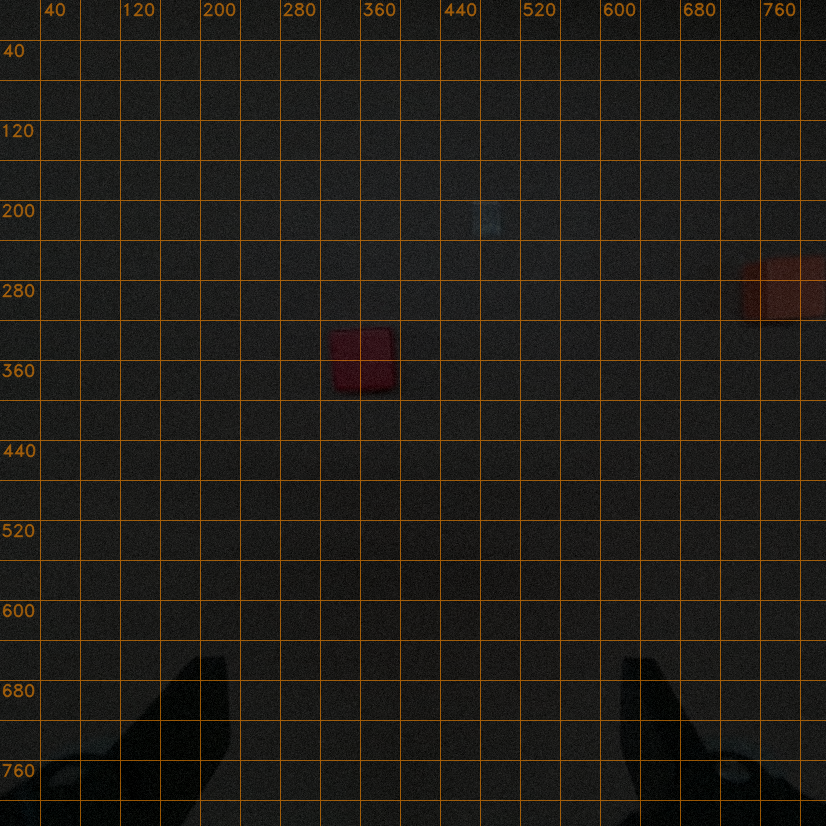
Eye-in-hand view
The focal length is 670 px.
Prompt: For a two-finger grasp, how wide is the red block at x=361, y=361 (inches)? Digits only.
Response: 2.0

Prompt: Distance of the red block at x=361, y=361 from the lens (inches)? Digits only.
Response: 20.9

